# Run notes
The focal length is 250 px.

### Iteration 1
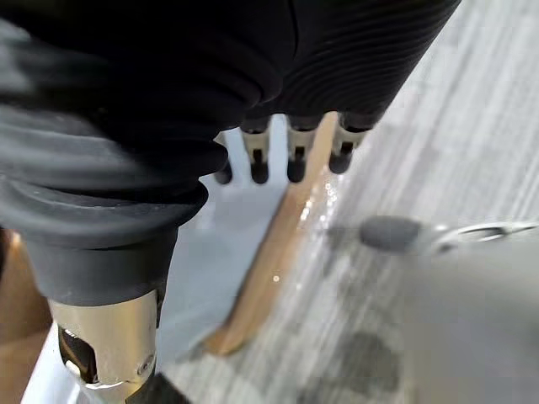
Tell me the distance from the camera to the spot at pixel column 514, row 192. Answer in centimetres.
46.0 centimetres
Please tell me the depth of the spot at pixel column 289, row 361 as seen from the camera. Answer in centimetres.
58.1 centimetres
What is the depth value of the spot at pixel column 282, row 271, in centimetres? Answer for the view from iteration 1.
60.2 centimetres

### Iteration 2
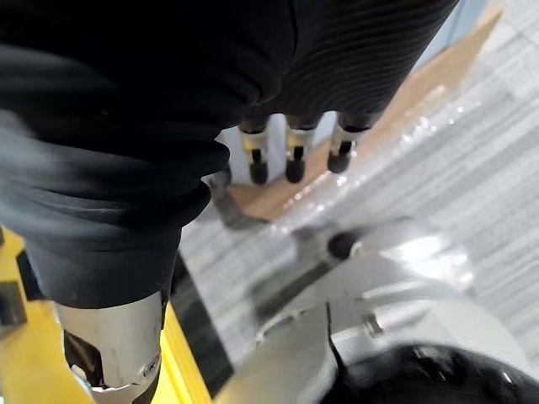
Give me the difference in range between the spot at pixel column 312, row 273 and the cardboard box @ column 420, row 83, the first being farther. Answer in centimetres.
14.1 centimetres
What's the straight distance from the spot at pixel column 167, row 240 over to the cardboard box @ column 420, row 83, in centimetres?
52.0 centimetres
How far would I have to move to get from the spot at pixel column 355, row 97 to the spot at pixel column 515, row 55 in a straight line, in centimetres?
64.9 centimetres
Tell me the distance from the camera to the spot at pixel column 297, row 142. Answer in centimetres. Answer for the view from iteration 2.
15.9 centimetres
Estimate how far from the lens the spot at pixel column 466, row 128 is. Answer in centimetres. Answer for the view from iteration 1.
49.8 centimetres

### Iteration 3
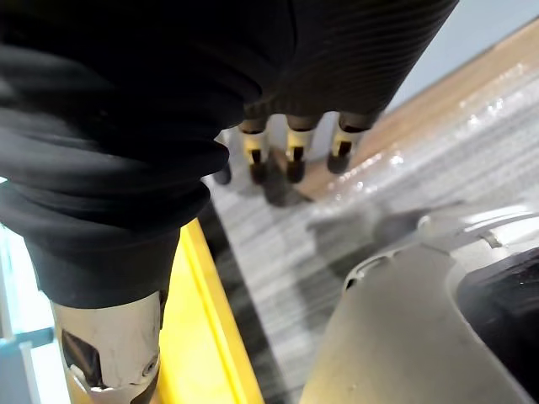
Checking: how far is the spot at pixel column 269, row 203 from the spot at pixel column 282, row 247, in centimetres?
11.6 centimetres

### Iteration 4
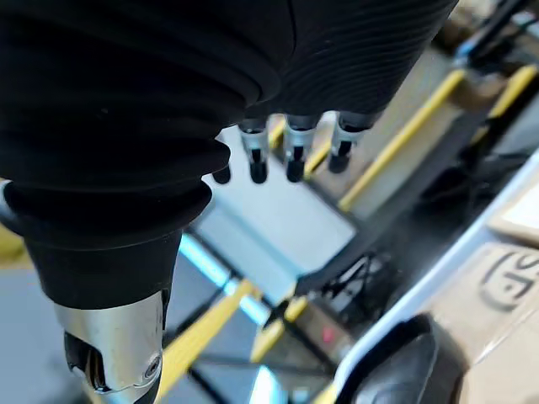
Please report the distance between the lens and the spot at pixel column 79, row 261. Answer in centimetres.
6.1 centimetres
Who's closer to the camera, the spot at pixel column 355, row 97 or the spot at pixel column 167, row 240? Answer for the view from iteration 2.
The spot at pixel column 167, row 240
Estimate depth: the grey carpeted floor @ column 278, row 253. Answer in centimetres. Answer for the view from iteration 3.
63.7 centimetres
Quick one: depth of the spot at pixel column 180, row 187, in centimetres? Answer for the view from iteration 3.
6.4 centimetres
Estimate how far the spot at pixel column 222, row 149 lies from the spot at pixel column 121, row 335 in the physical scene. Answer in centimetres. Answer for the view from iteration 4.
6.1 centimetres
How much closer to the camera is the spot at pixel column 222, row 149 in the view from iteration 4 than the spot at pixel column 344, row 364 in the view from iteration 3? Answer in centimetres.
5.0 centimetres
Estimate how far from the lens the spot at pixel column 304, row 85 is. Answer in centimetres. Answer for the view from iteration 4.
8.8 centimetres
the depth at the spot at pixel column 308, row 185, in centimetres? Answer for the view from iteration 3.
53.4 centimetres
